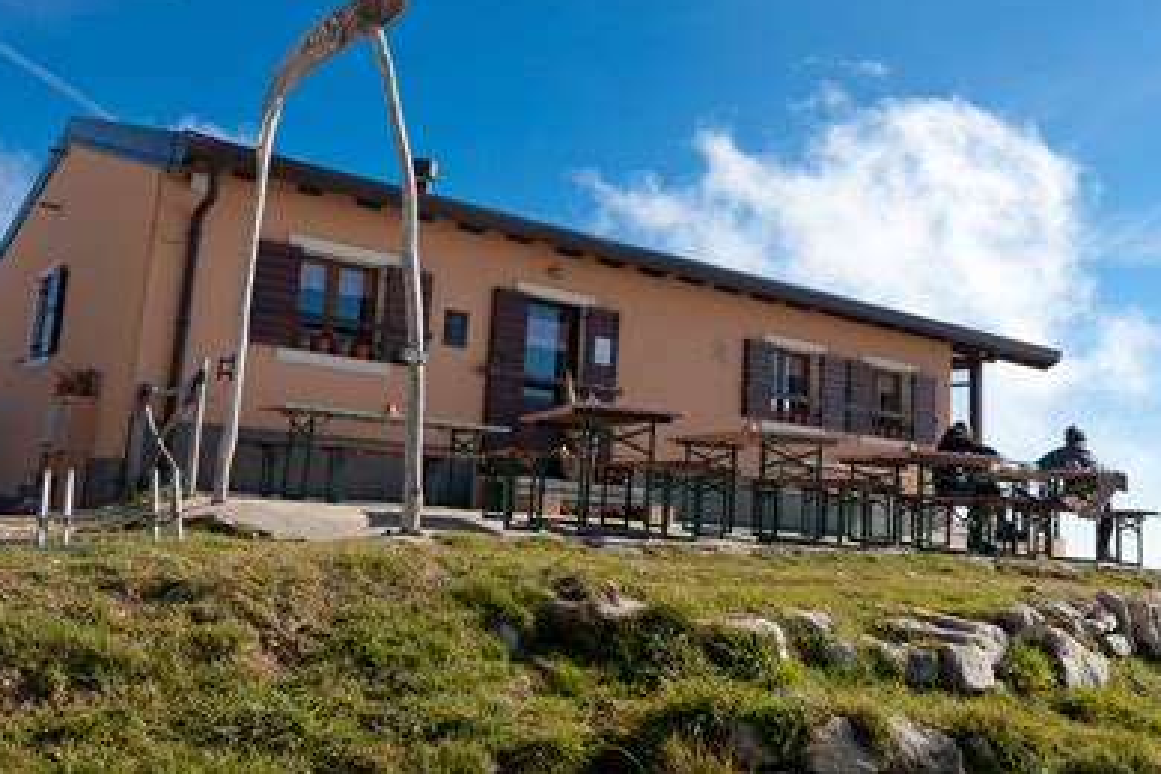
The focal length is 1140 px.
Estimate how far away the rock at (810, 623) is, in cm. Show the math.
Endpoints: (789, 612), (832, 634)
Real size ≈ 24.0 cm
Size in pixels = √((832 - 789)² + (634 - 612)²) = 48 px
Distance = focal length · real size / size in pixels = 1140 · 24.0 / 48 = 570.0 cm
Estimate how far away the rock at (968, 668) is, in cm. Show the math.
Endpoints: (939, 668), (995, 668)
Real size ≈ 28.6 cm
Size in pixels = 995 - 939 = 56 px
Distance = focal length · real size / size in pixels = 1140 · 28.6 / 56 = 582.2 cm
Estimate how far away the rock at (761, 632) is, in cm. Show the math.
Endpoints: (724, 620), (789, 657)
Real size ≈ 35.2 cm
Size in pixels = √((789 - 724)² + (657 - 620)²) = 75 px
Distance = focal length · real size / size in pixels = 1140 · 35.2 / 75 = 535.0 cm
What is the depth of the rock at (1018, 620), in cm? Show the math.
Endpoints: (992, 615), (1043, 623)
Real size ≈ 30.4 cm
Size in pixels = √((1043 - 992)² + (623 - 615)²) = 52 px
Distance = focal length · real size / size in pixels = 1140 · 30.4 / 52 = 666.5 cm
